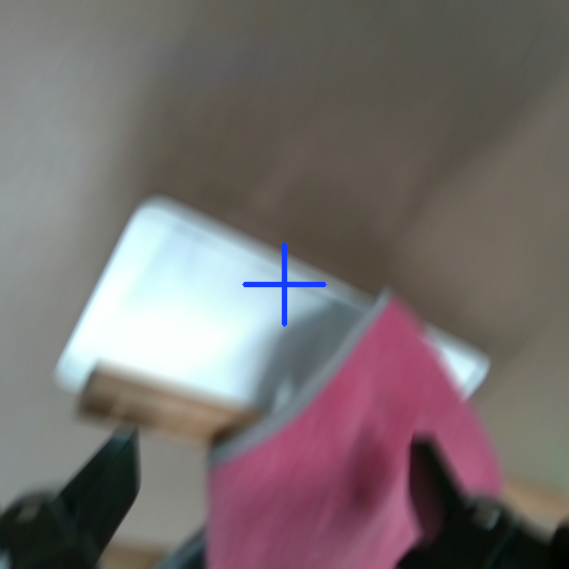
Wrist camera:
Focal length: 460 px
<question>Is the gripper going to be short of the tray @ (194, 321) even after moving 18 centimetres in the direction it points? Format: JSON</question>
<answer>{"answer": false}</answer>
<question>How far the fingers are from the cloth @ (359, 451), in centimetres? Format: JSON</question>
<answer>{"answer_cm": 3.1}</answer>
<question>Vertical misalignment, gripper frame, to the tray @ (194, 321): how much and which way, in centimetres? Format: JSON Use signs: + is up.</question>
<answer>{"up_cm": 3.9}</answer>
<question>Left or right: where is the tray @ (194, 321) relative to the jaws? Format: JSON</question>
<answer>{"answer": "left"}</answer>
